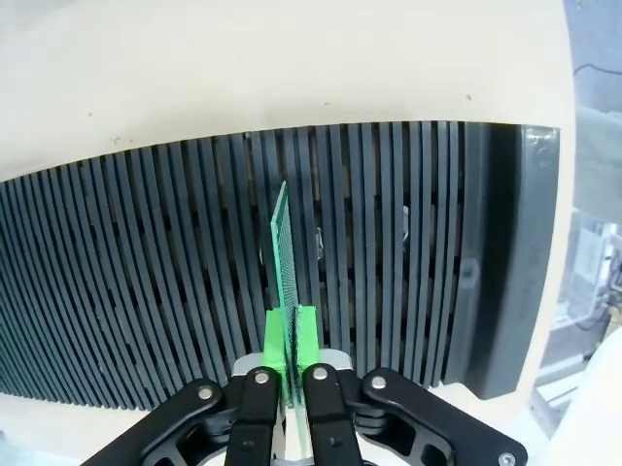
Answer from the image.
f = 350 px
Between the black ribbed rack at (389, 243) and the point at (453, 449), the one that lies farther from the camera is the black ribbed rack at (389, 243).
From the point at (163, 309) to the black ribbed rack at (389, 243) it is 13.4 cm.
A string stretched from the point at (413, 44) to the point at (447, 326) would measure 16.9 cm.
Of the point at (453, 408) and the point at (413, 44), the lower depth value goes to the point at (453, 408).
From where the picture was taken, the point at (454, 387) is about 25.6 cm away.
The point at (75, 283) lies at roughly 18.1 cm from the camera.
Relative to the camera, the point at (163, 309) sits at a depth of 19.2 cm.
